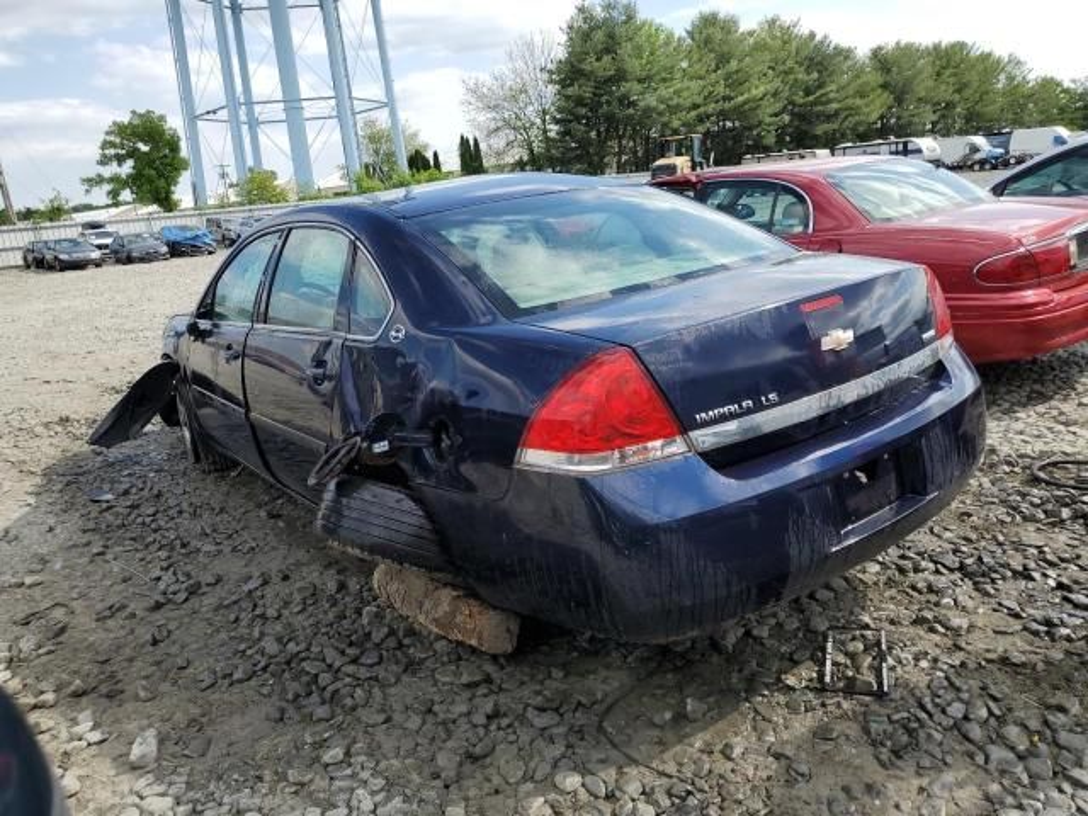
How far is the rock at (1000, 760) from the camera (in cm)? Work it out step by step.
Edges: (985, 758), (1018, 758)
Actual size ≈ 8.4 cm
Size in pixels = 1018 - 985 = 33 px
Focal length ≈ 860 px
Distance = focal length × actual size / size in pixels = 860 × 8.4 / 33 = 218.9 cm
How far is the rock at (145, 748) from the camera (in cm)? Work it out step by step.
Edges: (146, 729), (146, 768)
Actual size ≈ 11.7 cm
Size in pixels = 768 - 729 = 39 px
Distance = focal length × actual size / size in pixels = 860 × 11.7 / 39 = 258.0 cm
